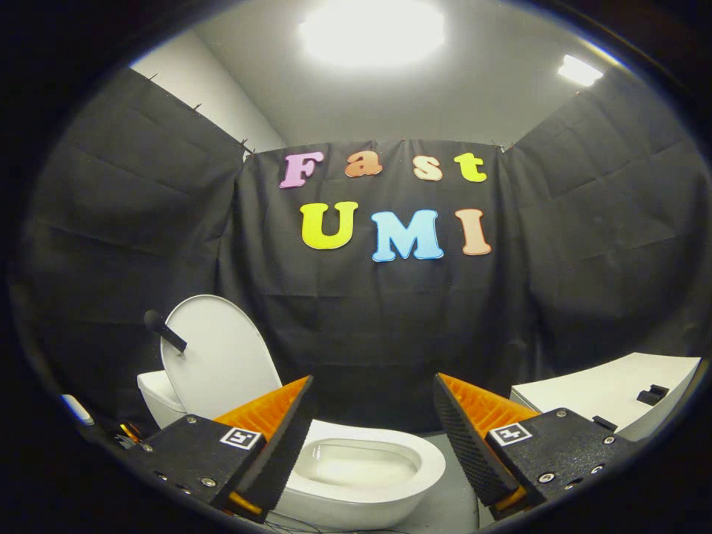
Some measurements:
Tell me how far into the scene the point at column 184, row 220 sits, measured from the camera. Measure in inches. It's 40 inches away.
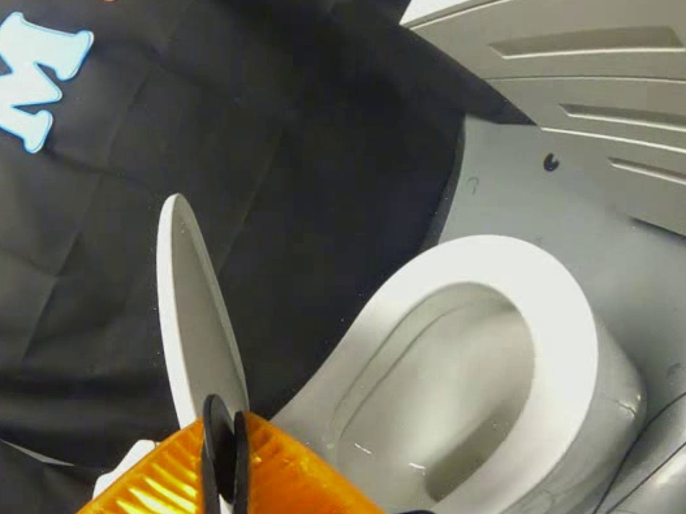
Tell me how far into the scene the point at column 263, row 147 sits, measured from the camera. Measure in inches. It's 39 inches away.
